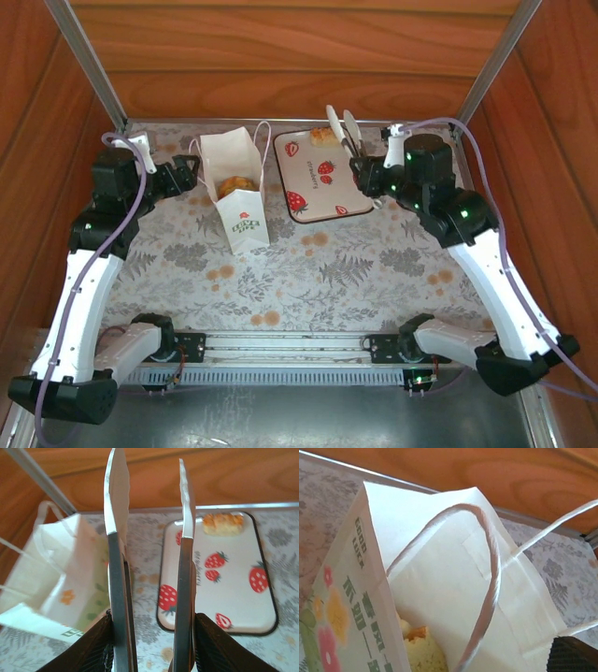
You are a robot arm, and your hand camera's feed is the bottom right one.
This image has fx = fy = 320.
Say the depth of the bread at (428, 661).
0.322m
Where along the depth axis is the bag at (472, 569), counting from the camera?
0.298m
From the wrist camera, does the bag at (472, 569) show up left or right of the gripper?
right
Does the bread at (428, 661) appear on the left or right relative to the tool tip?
right
